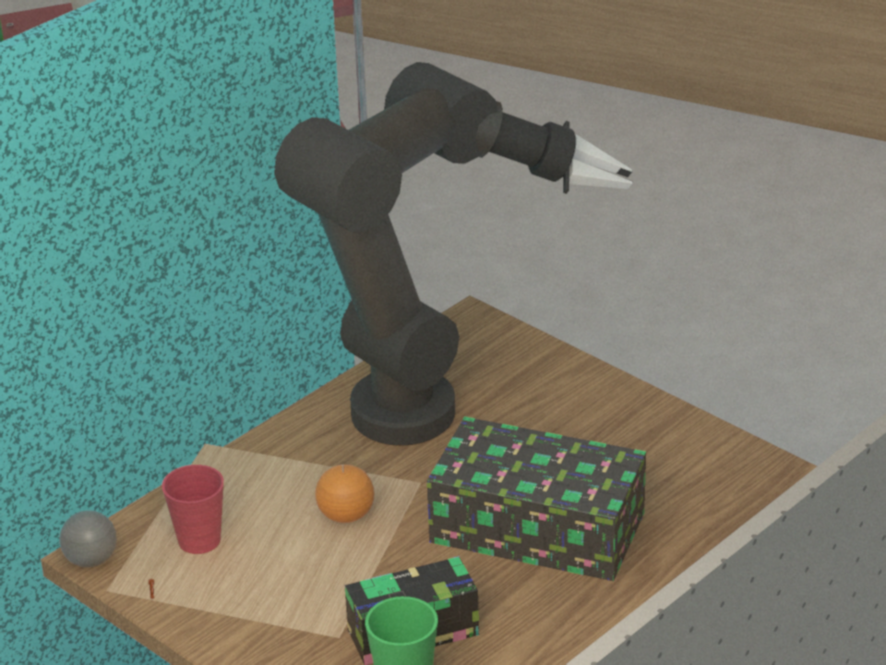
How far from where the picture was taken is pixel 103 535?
260.9cm

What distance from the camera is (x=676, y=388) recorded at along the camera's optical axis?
4036 mm

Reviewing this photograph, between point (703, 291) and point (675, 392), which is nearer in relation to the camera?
point (675, 392)

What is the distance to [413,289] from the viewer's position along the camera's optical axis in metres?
2.736

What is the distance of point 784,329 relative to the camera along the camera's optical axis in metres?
4.181

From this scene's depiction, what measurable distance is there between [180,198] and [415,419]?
455 millimetres

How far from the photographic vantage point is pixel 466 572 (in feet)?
8.245

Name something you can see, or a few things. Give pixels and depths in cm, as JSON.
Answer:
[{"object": "cup", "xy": [195, 506], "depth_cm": 260.3}, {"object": "box", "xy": [537, 498], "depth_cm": 257.6}]

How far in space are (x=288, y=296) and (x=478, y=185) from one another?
1.481 meters

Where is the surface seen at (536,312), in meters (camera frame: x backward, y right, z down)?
(-4.249, 0.177, -0.037)

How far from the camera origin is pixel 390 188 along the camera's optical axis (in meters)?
2.596

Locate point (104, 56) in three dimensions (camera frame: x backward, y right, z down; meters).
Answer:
(-2.778, -0.418, -0.340)

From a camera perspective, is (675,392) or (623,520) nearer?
(623,520)

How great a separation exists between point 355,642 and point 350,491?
216 millimetres

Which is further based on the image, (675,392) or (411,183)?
(411,183)

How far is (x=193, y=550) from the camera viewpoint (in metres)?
2.653

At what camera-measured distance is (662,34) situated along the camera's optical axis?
4.851 m

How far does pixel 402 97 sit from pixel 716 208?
5.773 feet
